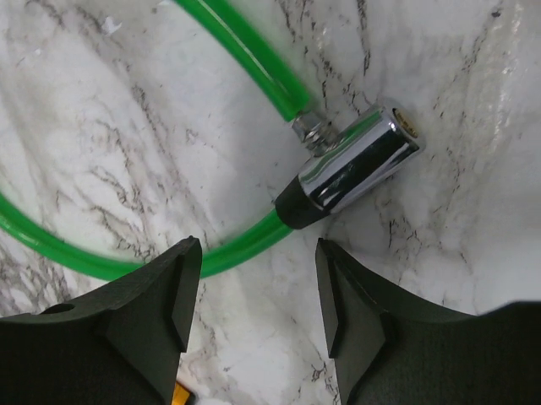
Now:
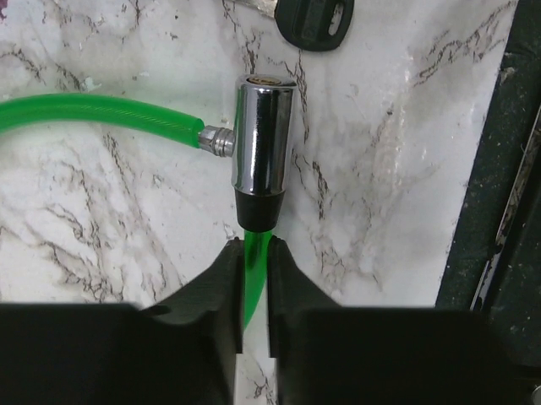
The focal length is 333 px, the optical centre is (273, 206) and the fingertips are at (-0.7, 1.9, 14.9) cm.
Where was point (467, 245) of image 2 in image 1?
out of view
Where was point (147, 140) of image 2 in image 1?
[176, 87]
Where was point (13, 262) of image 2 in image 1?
[72, 227]
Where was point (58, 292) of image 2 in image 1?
[113, 257]
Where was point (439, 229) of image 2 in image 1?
out of view
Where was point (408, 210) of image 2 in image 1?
[519, 164]
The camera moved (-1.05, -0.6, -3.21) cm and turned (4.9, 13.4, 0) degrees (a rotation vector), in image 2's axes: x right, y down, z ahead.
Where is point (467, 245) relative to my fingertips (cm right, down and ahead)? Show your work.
Match in image 1: out of view, so can't triangulate
Depth by eye ≈ 16.9 cm
Right of the camera ≈ 10.0 cm
Down from the camera ≈ 2.0 cm
From the fingertips = (right, down, depth) − fingertips = (10.0, 2.0, 16.9) − (-0.7, 1.9, 14.9) = (10.7, 0.1, 2.0) cm
Between the fingers? no
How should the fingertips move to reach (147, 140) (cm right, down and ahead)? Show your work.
Match in image 1: (176, 87)
Lens distortion: small
Without the rotation = (176, 87) rotated by (-4.9, -13.4, 0) degrees = (88, 108)
Shift in x = 88 − 147 = -59 px
Pixels from centre = 88 − 273 = -185 px
Depth = (focal length × move right − pixels from centre × move ahead) / shift = (333 × (-1.05) − (-185) × (-3.21)) / (-59) = (-349.65 − 593.85) / (-59) = -943.5 / (-59) = 16.0 cm
Right of the camera = (x − centre x) × depth / focal length = (147 − 273) × 16.0 / 333 = -6.1 cm
Down from the camera = (y − centre y) × depth / focal length = (140 − 206) × 16.0 / 333 = -3.2 cm
From the fingertips = (right, down, depth) − fingertips = (-6.1, -3.2, 16.0) − (-0.7, 1.9, 14.9) = (-5.4, -5.1, 1.1) cm
Between the fingers? no
